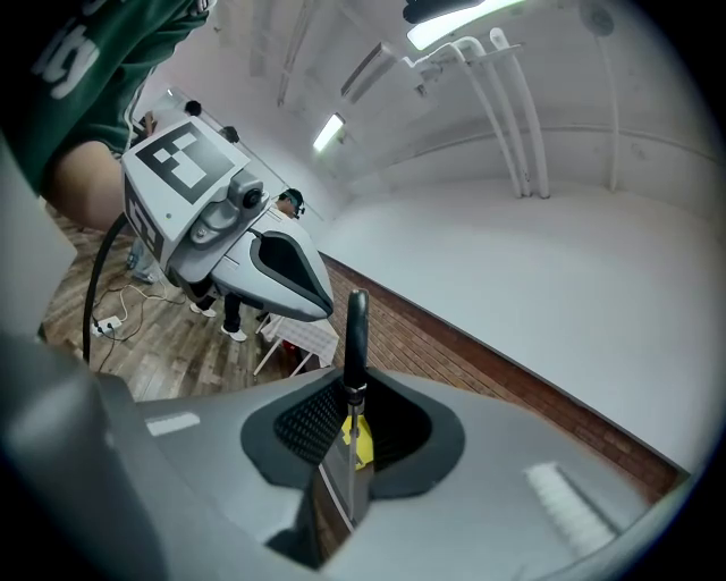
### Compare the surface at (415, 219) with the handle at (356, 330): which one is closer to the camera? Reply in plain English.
Pretty sure it's the handle at (356, 330).

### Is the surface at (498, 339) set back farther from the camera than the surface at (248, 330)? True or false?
False.

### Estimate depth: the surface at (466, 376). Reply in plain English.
Roughly 0.95 m.

